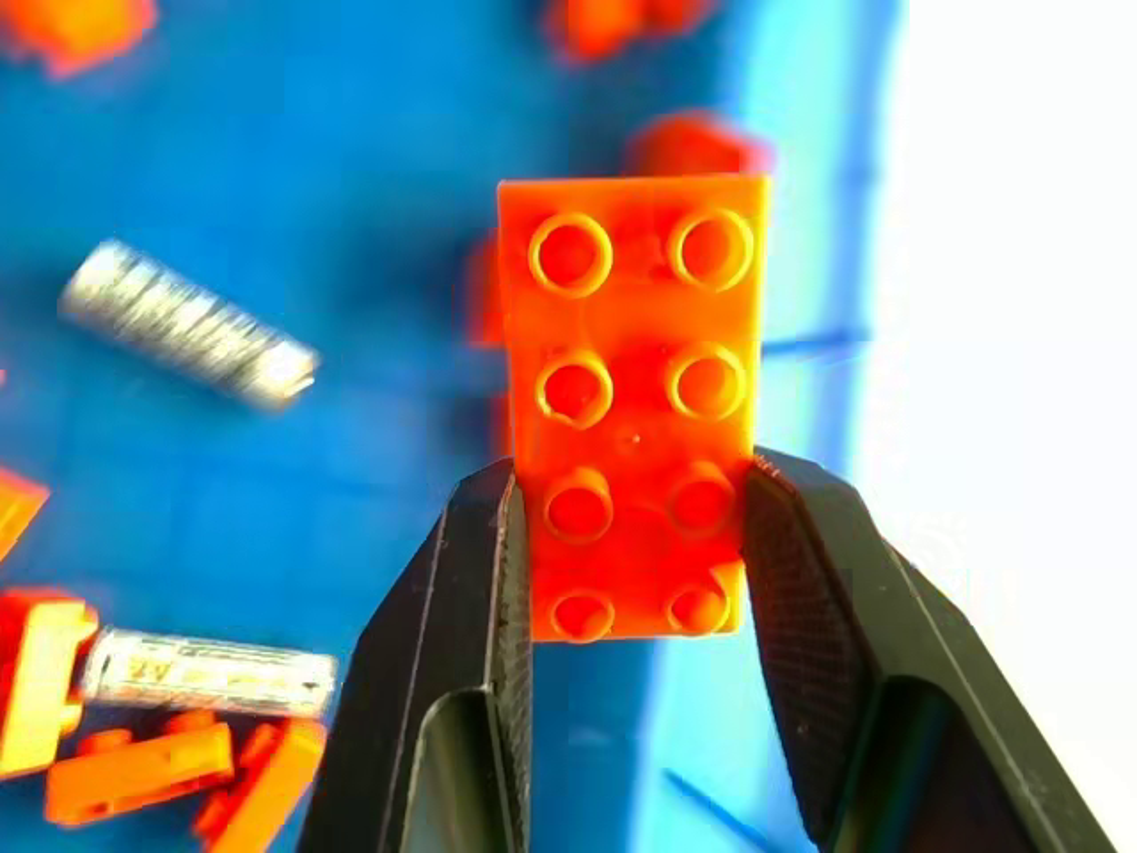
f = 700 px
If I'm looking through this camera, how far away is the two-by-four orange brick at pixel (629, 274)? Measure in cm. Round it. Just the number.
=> 8
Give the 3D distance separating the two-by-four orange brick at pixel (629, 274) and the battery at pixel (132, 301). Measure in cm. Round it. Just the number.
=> 12
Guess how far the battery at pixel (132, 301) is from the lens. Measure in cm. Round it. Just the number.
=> 15
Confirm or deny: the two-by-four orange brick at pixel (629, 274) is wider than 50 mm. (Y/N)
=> N
